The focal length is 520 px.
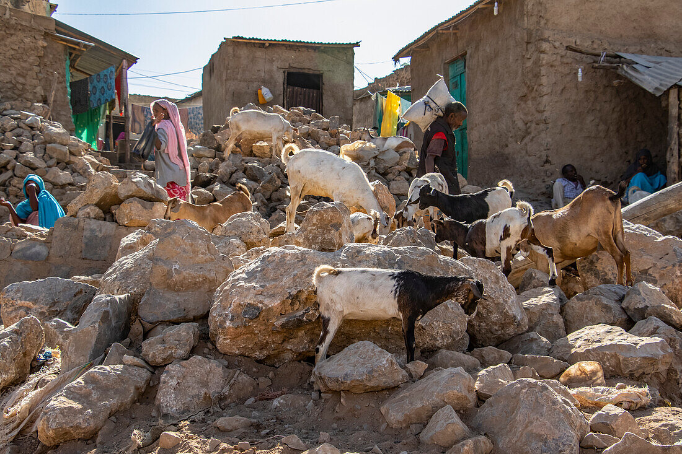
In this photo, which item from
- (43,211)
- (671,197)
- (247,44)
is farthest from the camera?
(247,44)

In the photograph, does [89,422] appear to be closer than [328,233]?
Yes

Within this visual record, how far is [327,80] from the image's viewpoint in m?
17.4

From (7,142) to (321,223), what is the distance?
10.1 meters

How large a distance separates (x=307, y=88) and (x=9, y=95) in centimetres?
863

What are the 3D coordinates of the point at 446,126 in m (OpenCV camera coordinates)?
(1.45, -1.38, 7.08)

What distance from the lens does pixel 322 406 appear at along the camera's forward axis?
2.73 metres

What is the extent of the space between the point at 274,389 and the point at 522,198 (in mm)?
9165

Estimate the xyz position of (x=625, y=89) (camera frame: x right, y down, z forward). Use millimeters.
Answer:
(5968, -2889, 10844)

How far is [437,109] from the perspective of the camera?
8.18 meters

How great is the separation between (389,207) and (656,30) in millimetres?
7740

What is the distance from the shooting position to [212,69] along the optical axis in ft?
57.5

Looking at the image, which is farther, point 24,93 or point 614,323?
point 24,93

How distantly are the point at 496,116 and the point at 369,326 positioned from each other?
9.59m

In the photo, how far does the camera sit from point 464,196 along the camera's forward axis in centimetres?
620

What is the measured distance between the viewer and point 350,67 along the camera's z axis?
17.6 meters

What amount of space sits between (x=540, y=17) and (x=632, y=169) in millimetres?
3624

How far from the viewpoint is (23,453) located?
2.74m

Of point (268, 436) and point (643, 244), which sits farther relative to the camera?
point (643, 244)

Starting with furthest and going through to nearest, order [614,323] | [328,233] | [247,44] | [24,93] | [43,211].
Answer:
[247,44] → [24,93] → [43,211] → [328,233] → [614,323]

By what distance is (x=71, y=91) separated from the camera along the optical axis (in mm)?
17203

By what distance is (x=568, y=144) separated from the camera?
35.6 ft

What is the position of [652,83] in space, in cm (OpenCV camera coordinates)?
(559, -258, 927)
